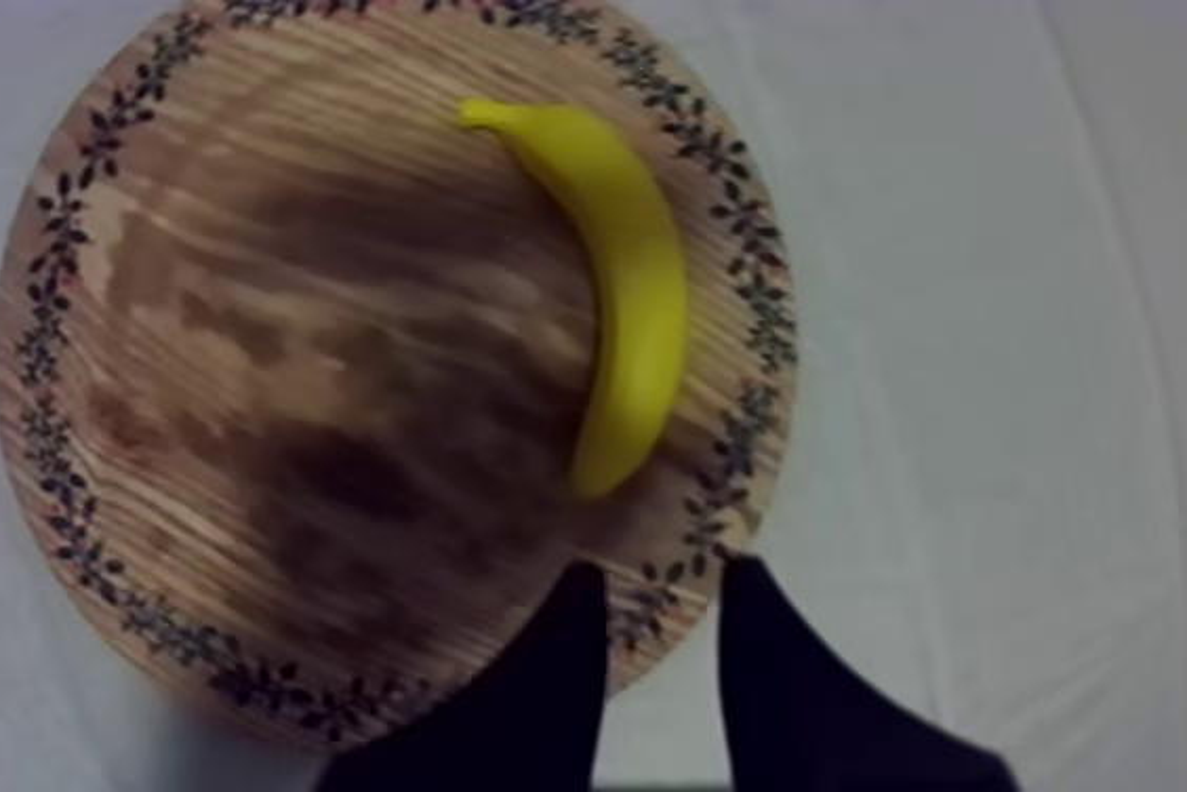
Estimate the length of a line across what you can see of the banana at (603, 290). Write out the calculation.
Real size: about 12.7 cm
Opposite edges: (545, 105), (654, 448)
Size in pixels = sqrt((654 - 545)^2 + (448 - 105)^2) = 360 px
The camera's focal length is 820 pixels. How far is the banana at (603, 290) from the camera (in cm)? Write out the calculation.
Depth = focal length * real size / size in pixels = 820 * 12.7 / 360 = 28.9 cm
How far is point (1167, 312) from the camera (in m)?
0.407
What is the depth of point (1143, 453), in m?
0.411
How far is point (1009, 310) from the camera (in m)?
0.373
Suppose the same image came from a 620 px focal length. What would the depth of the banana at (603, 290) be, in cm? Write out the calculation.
Depth = focal length * real size / size in pixels = 620 * 12.7 / 360 = 21.9 cm
